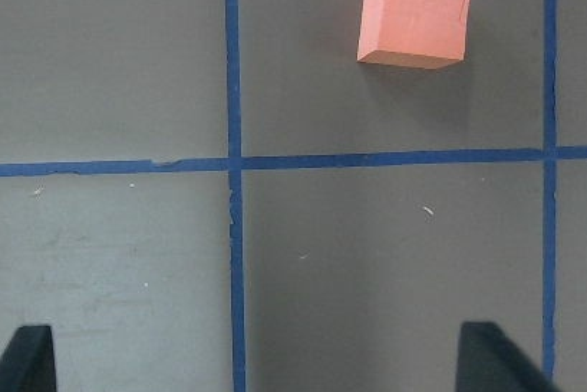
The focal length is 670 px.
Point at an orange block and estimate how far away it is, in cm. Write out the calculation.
Location: (416, 2)
Edges: (363, 9), (465, 19)
Apparent size = sqrt((465 - 363)^2 + (19 - 9)^2) = 102 px
Actual size: about 7.2 cm
Distance from the camera = focal length * actual size / apparent size = 670 * 7.2 / 102 = 47.3 cm
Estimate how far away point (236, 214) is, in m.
0.519
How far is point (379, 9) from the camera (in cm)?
45.5
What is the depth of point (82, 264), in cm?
52.3
